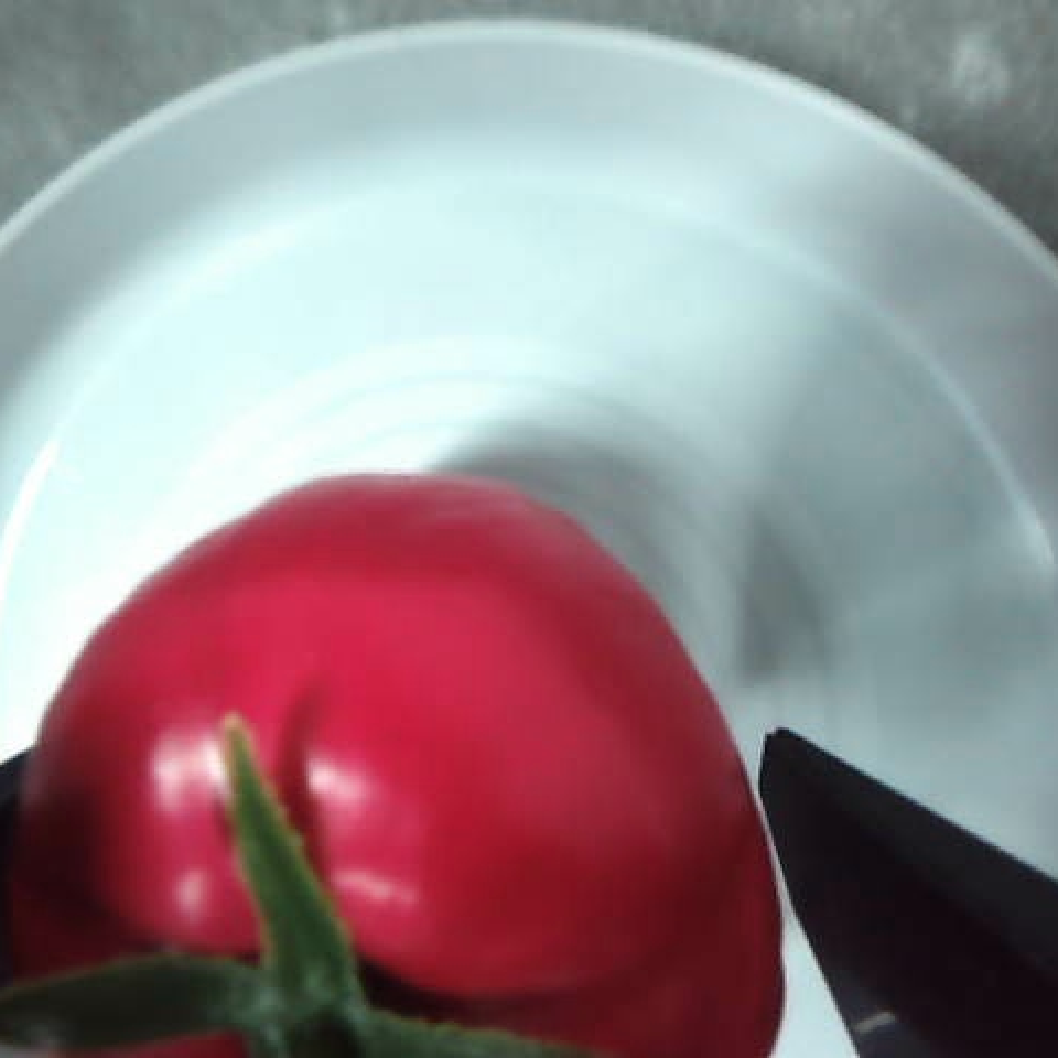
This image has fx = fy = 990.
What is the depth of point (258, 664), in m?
0.080
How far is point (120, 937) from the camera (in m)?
0.080
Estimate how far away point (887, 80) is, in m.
0.135
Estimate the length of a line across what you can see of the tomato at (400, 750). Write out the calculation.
Physical size ≈ 6.4 cm
Edge pixels: (54, 704), (749, 797)
Size in the image = √((749 - 54)² + (797 - 704)²) = 701 px
